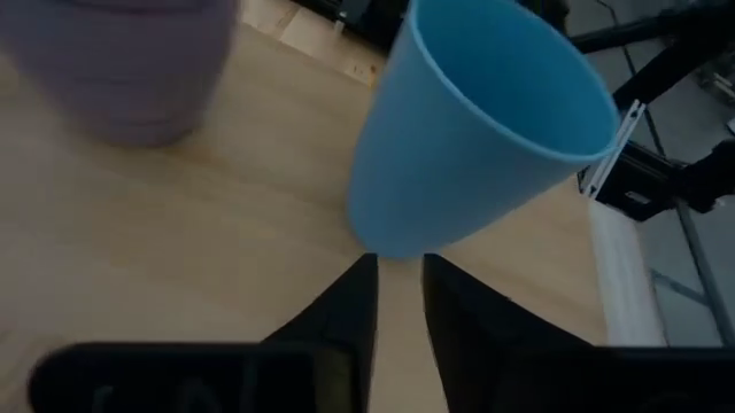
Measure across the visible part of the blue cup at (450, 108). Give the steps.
Real size ≈ 6.8 cm
Edges: (402, 27), (510, 210)
Size in pixels = √((510 − 402)² + (210 − 27)²) = 212 px
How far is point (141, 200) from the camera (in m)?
0.148
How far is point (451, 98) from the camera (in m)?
0.100
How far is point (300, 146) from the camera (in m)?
0.186
